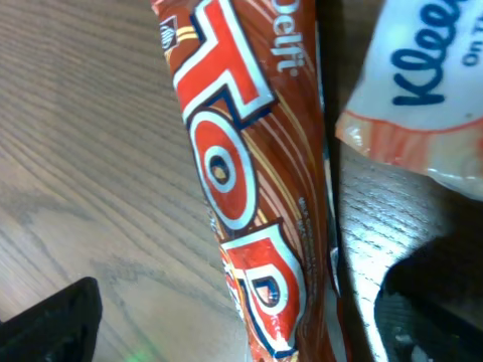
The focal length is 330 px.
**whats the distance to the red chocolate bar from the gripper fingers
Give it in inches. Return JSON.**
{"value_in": 1.6}

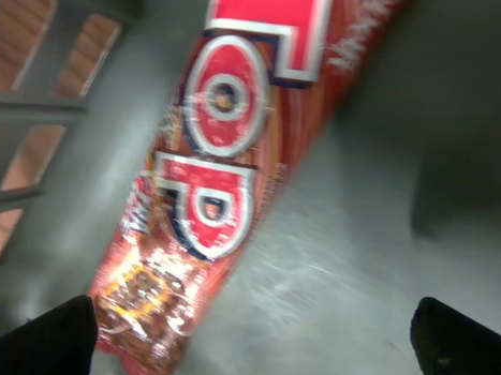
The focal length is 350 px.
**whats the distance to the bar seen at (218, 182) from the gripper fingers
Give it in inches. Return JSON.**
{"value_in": 1.5}

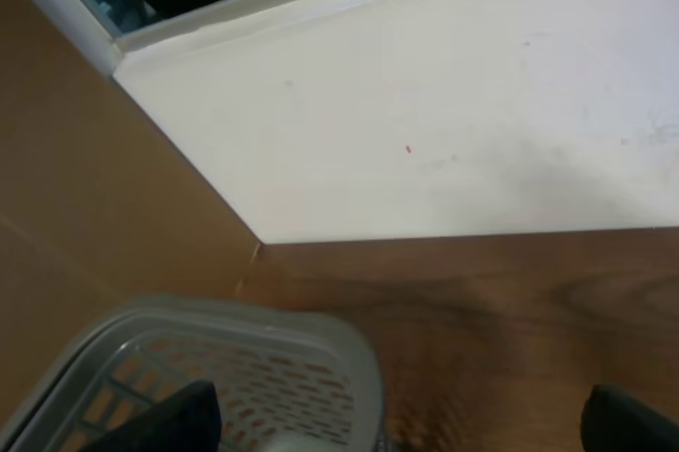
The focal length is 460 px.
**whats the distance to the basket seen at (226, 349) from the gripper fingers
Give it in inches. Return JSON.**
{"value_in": 12.2}

